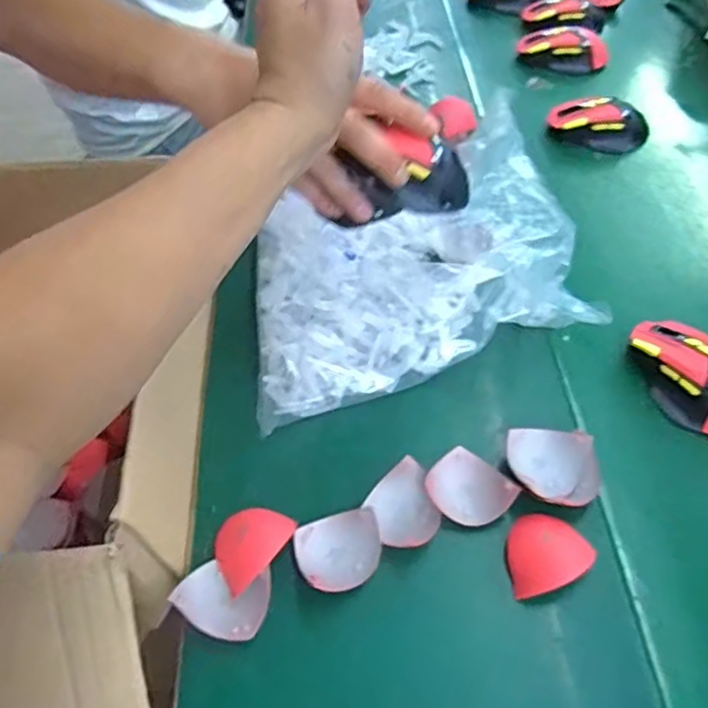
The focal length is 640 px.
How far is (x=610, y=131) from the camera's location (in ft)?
2.428

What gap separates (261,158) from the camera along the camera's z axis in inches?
13.93

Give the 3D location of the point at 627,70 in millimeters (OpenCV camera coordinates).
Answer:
(375, -389, 872)

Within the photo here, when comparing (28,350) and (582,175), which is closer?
(28,350)

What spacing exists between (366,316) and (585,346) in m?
0.202

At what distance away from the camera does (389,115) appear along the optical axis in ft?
1.523

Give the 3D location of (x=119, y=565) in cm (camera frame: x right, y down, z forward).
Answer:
(-13.6, 12.3, 37.0)

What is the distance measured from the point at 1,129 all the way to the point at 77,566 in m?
2.067

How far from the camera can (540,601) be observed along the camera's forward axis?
422 mm

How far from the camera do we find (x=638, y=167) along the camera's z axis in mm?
732

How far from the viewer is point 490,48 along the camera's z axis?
2.910 feet

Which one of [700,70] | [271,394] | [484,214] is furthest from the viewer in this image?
[700,70]

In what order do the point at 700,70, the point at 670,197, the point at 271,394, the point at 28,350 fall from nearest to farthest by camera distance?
the point at 28,350
the point at 271,394
the point at 670,197
the point at 700,70

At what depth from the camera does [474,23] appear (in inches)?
36.68

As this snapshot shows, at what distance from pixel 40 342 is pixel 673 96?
2.844ft

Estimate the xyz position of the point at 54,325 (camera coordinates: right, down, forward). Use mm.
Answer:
(-134, -13, 285)

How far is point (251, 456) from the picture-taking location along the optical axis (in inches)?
19.32

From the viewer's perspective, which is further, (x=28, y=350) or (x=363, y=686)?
(x=363, y=686)

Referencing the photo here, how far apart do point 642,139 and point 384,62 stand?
339 millimetres

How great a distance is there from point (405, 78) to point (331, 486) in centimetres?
57.5

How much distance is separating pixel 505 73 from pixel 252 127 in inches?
24.02

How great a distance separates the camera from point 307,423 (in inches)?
20.05

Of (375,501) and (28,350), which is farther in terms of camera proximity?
(375,501)
